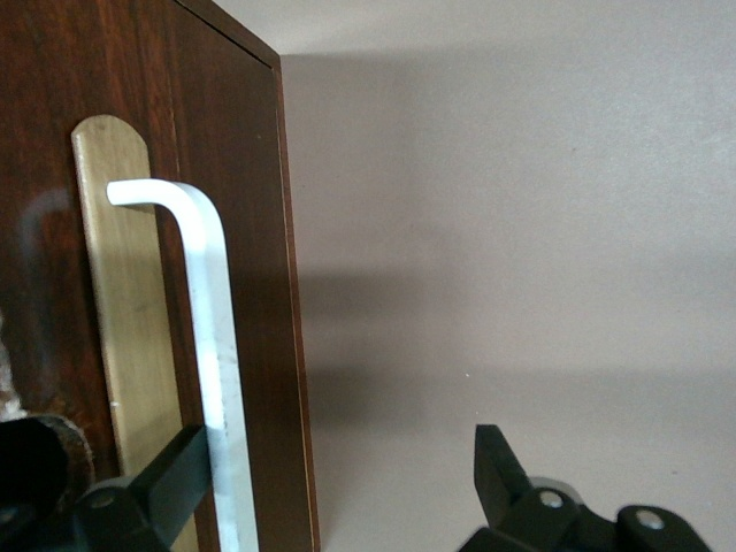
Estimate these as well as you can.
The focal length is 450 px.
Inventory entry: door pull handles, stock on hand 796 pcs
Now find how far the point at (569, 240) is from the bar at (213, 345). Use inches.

7.9 inches

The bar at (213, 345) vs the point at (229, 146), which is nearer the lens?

the bar at (213, 345)

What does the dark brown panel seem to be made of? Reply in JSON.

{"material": "wood"}

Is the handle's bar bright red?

No, the handle's bar is white or silvery.

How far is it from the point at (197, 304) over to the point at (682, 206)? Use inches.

9.6 inches

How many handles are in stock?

There are 796 pcs in stock.

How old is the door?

Can't tell from the photo.

